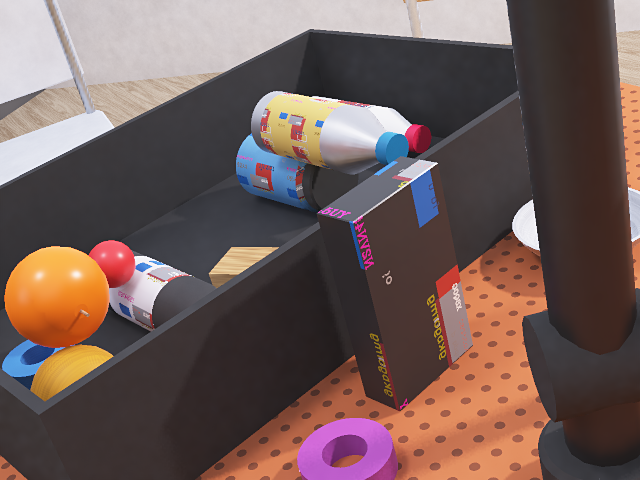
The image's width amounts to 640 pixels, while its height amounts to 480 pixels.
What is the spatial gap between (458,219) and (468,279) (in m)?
0.054

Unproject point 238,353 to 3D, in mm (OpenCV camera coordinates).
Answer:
(-59, 82, 674)

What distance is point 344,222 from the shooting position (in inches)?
24.22

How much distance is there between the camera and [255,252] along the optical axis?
875 mm

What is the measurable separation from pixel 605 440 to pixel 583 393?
47mm

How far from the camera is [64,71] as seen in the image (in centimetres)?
267.3

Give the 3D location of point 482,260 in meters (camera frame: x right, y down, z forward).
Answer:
(0.146, 0.018, 0.838)

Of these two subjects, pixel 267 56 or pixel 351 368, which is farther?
pixel 267 56

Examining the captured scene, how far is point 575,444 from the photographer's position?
0.552 m

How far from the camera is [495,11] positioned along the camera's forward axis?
3.726 meters

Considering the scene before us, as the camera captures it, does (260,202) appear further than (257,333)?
Yes

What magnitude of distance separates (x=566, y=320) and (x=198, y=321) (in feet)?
0.849

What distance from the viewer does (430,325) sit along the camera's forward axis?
2.259 feet

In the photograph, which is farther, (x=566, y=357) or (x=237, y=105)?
(x=237, y=105)

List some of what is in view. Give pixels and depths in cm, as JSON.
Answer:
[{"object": "bottle", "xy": [324, 133], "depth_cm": 85.5}, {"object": "box", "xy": [397, 279], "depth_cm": 65.2}]

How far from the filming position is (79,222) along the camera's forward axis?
1.004 metres

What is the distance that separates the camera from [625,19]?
355.7cm

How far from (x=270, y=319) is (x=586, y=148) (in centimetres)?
31.2
